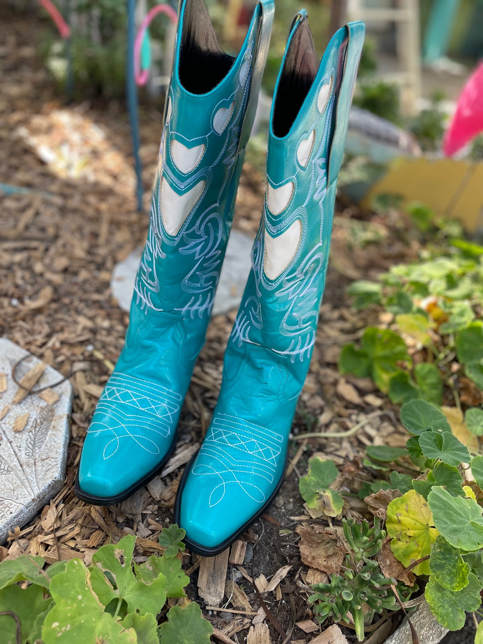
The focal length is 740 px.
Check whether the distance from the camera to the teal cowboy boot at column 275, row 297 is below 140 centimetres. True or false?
True.
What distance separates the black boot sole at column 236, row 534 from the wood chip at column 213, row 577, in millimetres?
38 millimetres.
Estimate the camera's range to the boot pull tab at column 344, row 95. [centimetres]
53.3 centimetres.
